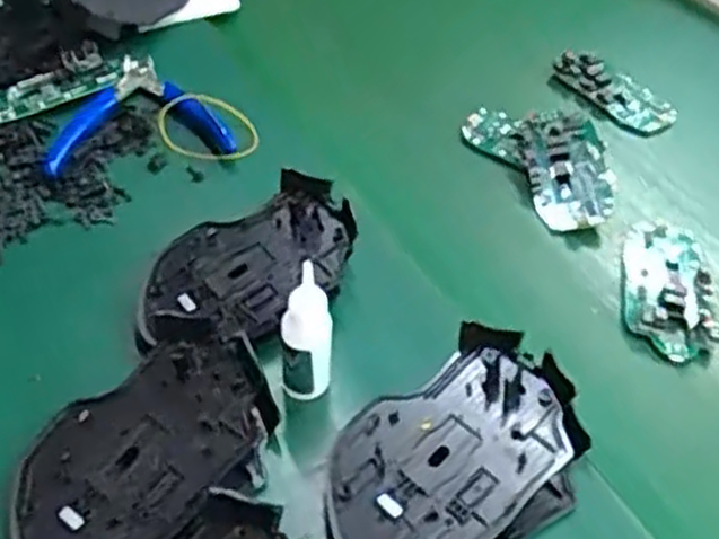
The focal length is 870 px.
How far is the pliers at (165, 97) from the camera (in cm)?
55.0
